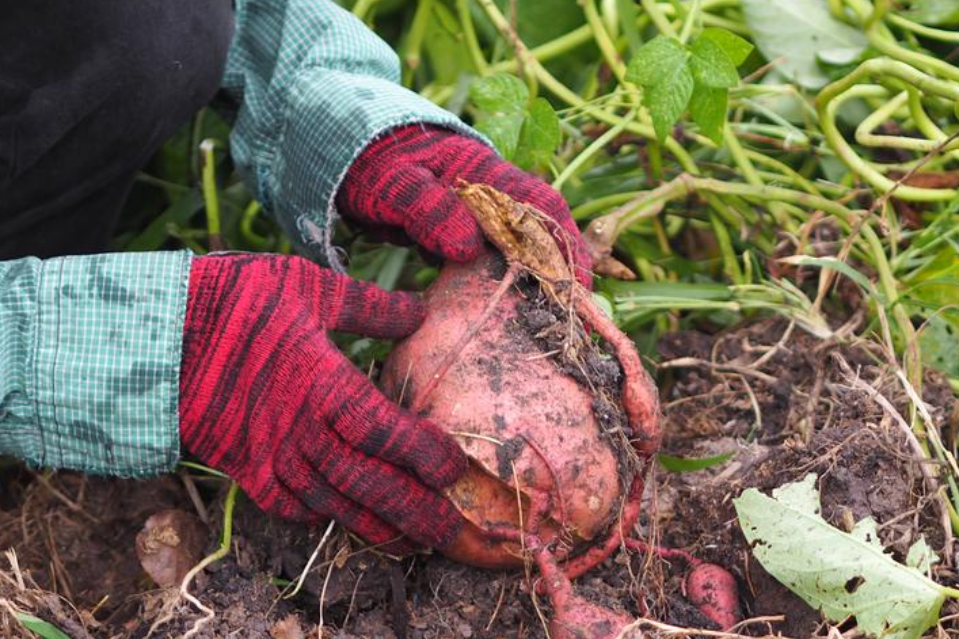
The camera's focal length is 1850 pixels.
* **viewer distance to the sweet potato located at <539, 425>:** 88.7 centimeters.
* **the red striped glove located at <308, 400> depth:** 87.8 centimeters.
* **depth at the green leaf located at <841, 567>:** 85.4 centimeters.
